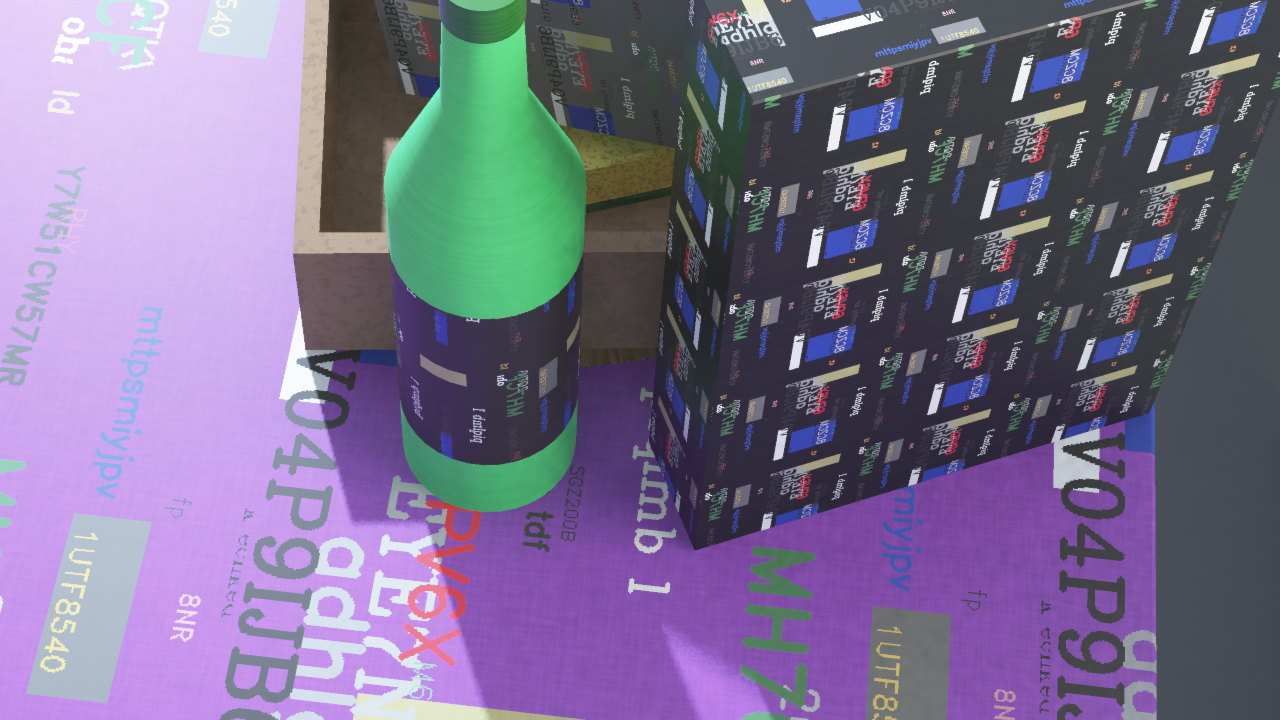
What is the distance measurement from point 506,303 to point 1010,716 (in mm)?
280

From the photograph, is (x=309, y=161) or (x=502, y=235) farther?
(x=309, y=161)

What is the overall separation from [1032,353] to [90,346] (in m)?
0.42

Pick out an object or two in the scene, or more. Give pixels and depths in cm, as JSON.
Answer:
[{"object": "bottle", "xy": [486, 271], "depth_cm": 91.5}]

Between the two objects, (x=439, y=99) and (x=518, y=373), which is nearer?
(x=439, y=99)

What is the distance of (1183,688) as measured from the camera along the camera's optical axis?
2026mm

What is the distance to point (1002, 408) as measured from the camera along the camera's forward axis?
1.05 meters

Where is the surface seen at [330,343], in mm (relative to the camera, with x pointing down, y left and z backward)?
(-7, 138, -1104)

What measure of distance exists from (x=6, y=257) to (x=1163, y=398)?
4.243ft

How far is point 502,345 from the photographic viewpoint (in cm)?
95.8

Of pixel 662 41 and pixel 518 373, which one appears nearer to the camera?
pixel 518 373

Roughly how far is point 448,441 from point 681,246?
14.7cm

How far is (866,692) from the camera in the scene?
3.375 feet

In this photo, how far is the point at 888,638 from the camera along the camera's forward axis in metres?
1.04

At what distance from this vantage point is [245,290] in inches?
44.26

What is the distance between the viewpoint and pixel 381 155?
1165mm

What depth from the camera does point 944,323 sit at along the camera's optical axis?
3.189 feet

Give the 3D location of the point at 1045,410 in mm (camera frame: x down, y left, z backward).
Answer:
(22, -175, -1068)
